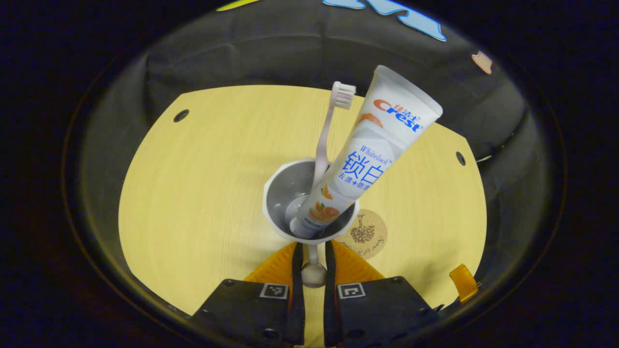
Identify whichever of the white cup at column 273, row 193 and point column 357, row 194 lies farther from the camera.
The white cup at column 273, row 193, by depth.
Identify whichever of the white toothpaste tube at column 375, row 144 and the pale toothbrush at column 321, row 154 lies farther from the camera.
The pale toothbrush, by depth.
Identify whichever of point column 316, row 125 and the light wooden table at column 193, row 193 lies farther from the camera.
Point column 316, row 125, by depth.
Identify whichever of point column 301, row 148 and point column 216, row 207 lies farther from the camera.
Point column 301, row 148, by depth.
200 mm — is point column 283, row 161 closer than that to the camera?
No
How far off is point column 232, row 169 from whoever took this picture?
I'd estimate 263 mm.
